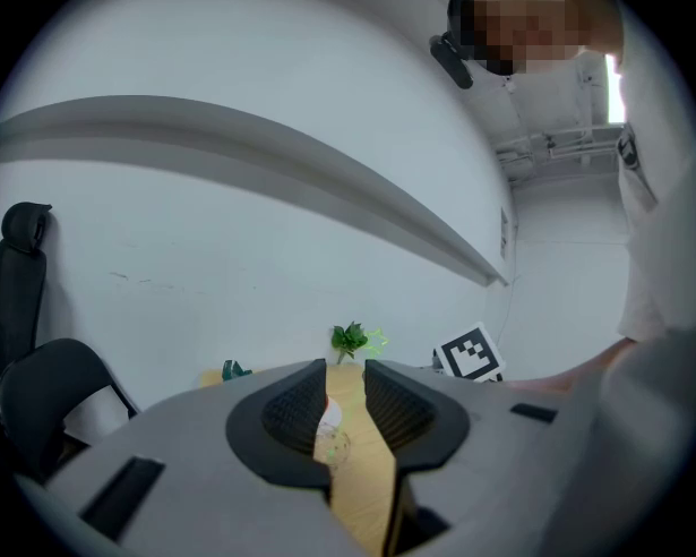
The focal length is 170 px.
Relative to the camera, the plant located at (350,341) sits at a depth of 70.1 centimetres.
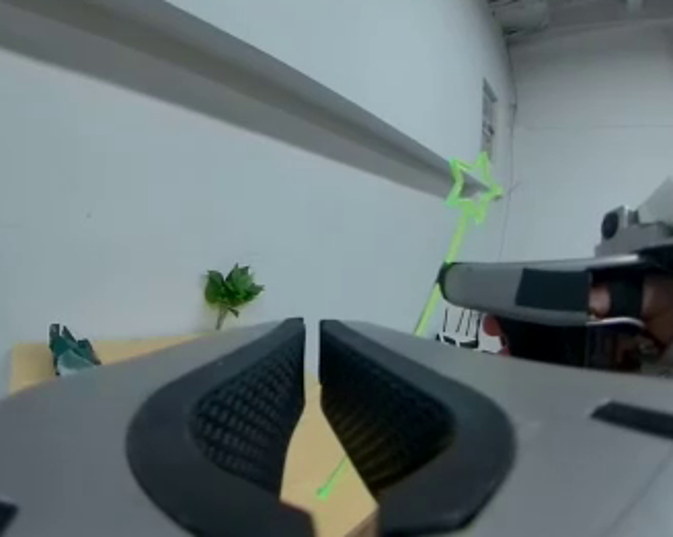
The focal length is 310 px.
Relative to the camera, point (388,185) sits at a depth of 143.5 centimetres.
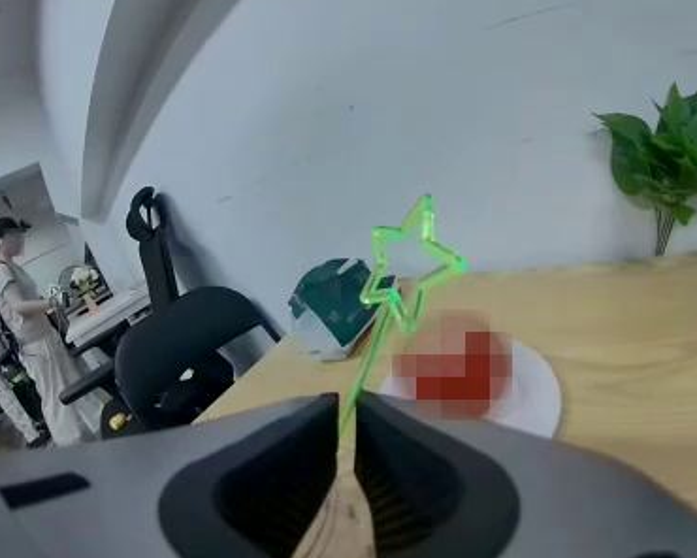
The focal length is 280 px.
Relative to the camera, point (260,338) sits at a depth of 100.8 centimetres.
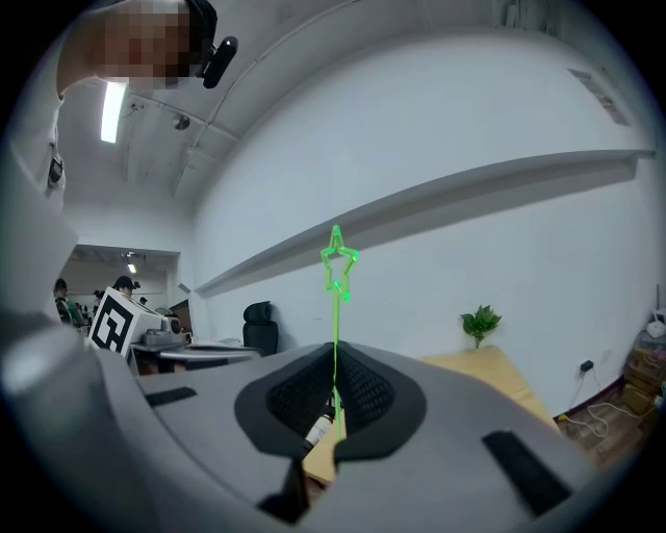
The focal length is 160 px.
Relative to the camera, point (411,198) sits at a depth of 67.3 centimetres.
